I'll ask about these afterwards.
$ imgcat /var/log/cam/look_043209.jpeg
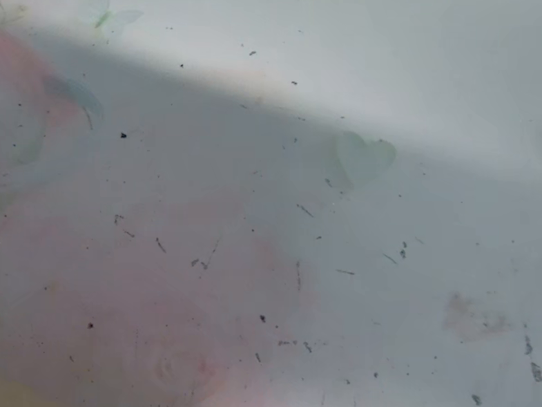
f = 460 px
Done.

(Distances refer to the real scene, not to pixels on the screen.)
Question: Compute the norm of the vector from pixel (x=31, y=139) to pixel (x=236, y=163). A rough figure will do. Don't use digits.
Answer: five inches

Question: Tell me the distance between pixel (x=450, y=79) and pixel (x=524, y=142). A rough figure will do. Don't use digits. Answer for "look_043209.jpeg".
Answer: two inches

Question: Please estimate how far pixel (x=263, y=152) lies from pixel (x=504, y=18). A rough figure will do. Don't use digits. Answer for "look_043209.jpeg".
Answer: seven inches

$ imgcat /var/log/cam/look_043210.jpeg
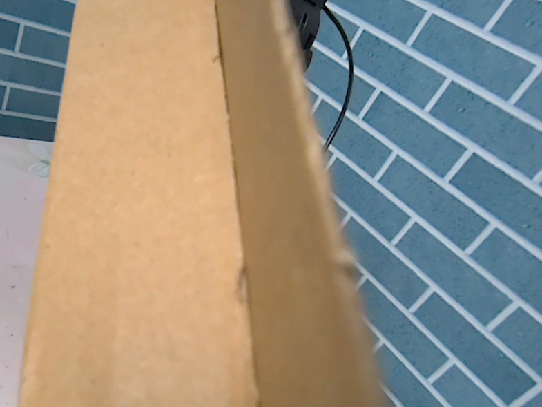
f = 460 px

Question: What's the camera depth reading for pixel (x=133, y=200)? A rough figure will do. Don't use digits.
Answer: three inches

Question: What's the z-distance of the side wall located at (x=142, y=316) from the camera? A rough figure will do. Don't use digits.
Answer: three inches

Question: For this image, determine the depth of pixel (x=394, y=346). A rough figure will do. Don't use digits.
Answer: twenty-four inches

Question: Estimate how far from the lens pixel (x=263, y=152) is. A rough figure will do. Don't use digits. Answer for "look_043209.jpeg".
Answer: twelve inches

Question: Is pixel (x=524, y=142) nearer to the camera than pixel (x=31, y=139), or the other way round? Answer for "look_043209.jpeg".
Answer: pixel (x=31, y=139)

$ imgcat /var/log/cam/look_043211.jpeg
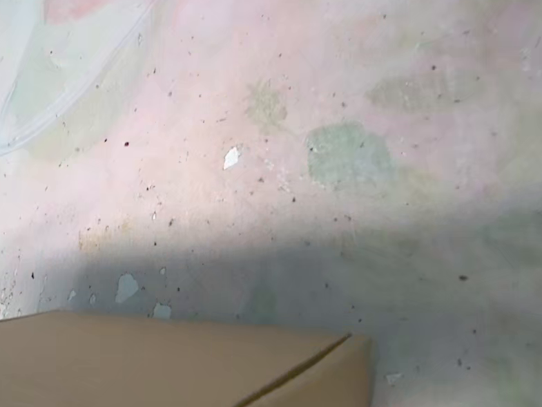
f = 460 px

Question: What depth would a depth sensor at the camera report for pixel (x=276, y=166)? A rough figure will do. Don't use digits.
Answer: ten inches

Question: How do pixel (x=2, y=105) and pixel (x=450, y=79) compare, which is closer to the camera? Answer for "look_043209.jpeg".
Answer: pixel (x=2, y=105)

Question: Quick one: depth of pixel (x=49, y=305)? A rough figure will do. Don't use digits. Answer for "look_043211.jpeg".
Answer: thirteen inches

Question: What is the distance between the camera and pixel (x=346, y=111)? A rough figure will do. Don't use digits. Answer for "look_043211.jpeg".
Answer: ten inches

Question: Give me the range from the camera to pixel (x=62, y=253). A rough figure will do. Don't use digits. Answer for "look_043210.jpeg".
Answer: three inches

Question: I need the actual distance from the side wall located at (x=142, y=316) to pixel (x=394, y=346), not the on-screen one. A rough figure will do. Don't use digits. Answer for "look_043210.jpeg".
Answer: twenty-three inches

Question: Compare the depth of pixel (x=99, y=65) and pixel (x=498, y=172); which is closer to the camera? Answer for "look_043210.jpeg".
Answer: pixel (x=99, y=65)

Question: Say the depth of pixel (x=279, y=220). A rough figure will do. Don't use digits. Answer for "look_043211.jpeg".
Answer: ten inches

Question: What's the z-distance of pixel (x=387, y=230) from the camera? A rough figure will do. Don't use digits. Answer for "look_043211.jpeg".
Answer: nine inches

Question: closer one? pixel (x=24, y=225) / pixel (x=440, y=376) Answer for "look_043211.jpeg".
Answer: pixel (x=440, y=376)

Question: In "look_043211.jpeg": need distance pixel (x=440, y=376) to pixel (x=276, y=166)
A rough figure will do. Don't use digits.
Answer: five inches

